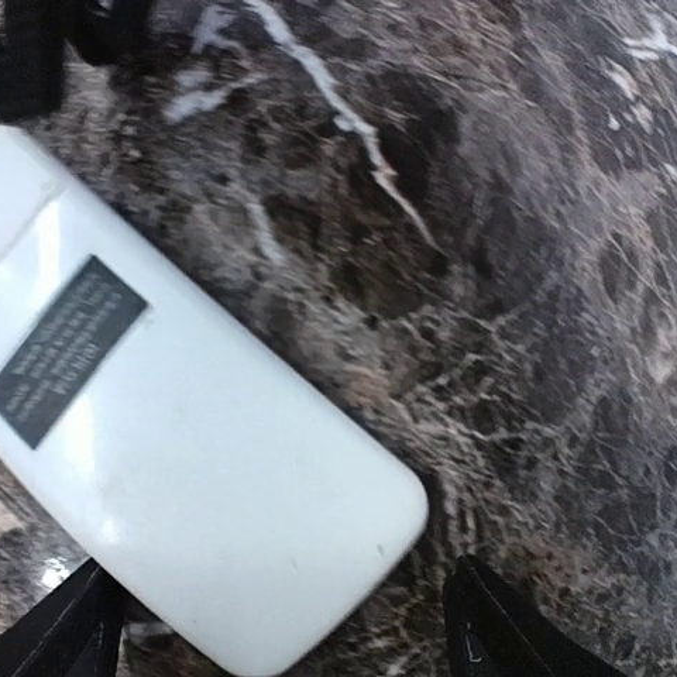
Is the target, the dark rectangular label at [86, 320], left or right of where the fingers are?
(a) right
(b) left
b
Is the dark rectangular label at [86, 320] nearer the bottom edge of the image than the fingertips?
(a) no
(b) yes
a
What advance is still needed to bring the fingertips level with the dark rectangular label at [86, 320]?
1.7 centimeters
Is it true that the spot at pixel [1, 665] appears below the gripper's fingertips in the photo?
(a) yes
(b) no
a
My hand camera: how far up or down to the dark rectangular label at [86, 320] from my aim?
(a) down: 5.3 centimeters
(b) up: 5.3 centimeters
b
